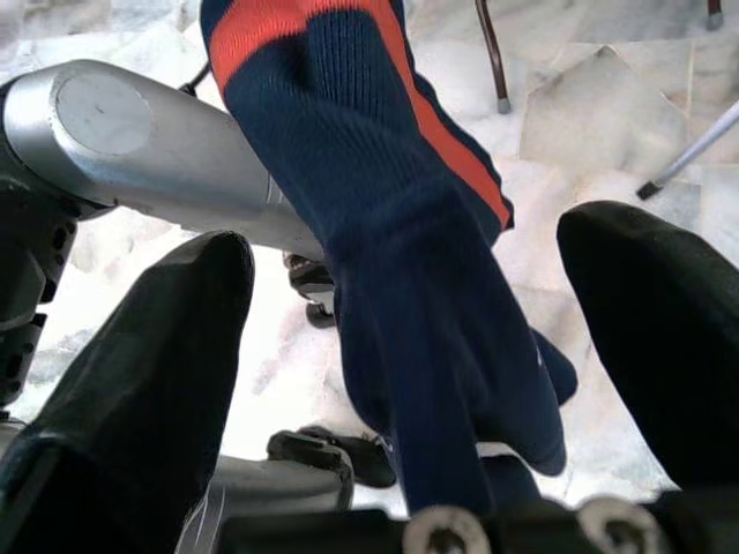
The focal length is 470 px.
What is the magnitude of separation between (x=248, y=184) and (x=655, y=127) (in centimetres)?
89.1

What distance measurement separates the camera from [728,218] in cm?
82.1

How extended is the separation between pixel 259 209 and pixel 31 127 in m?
0.136

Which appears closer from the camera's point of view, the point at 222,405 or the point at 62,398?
the point at 62,398

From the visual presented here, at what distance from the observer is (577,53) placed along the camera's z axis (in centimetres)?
97.9

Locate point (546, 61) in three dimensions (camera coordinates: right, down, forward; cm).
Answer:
(37.6, -44.9, 98.6)

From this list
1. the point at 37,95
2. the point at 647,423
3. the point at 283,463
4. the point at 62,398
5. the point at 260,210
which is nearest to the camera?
the point at 62,398

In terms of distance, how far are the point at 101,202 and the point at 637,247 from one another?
0.300 meters

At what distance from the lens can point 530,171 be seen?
919mm

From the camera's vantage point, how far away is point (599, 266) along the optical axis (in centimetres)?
8.9

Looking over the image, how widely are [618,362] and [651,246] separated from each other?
23 mm

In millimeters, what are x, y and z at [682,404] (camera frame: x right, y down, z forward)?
(47, 20, 69)

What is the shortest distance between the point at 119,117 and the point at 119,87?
0.018 meters

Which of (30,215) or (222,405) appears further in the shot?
(30,215)

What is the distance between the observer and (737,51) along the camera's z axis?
91.9cm

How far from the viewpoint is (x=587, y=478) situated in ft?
2.389

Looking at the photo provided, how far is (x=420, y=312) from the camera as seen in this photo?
8.2 cm

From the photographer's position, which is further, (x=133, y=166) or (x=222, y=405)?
(x=133, y=166)

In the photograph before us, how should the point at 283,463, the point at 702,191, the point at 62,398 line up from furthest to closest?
the point at 702,191
the point at 283,463
the point at 62,398

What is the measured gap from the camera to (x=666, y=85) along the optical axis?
36.25 inches

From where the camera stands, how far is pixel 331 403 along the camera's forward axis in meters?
0.837

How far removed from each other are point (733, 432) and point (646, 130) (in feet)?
3.321

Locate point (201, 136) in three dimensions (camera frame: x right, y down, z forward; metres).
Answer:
(-0.107, -0.086, 0.295)
